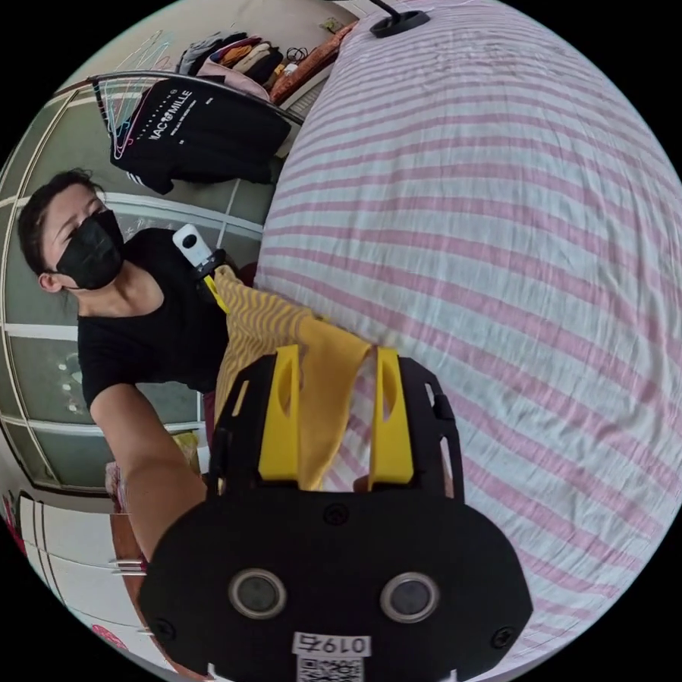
**Find the depth of the point at column 370, row 159.
A: 1.784 meters
B: 0.281 meters
C: 0.963 meters
D: 0.520 meters**
B

**How far into the scene is the point at column 474, row 463, counting from the camera?
A: 0.164 meters
B: 0.303 meters
C: 0.562 meters**
A

**How far is the point at column 501, row 304 from where the picture was taken?
A: 0.339 meters
B: 0.038 meters
C: 0.079 meters
D: 0.163 meters**
D

**Find the real distance, not the image one, between the point at column 438, row 201 and the point at column 370, row 159.
A: 0.299 meters
B: 0.057 meters
C: 0.099 meters
D: 0.172 meters**
D

**What's the as-the-crow-flies distance from the point at column 359, row 207 to the point at column 474, row 463?
A: 0.561 meters
B: 0.366 meters**
B

**Tell me the distance from the viewpoint to the point at column 285, row 179.
A: 0.973 meters
B: 2.054 meters
C: 0.461 meters
D: 0.219 meters**
C

**Depth of the point at column 422, row 328 from the viewer?
A: 0.217 meters
B: 0.333 meters**
A

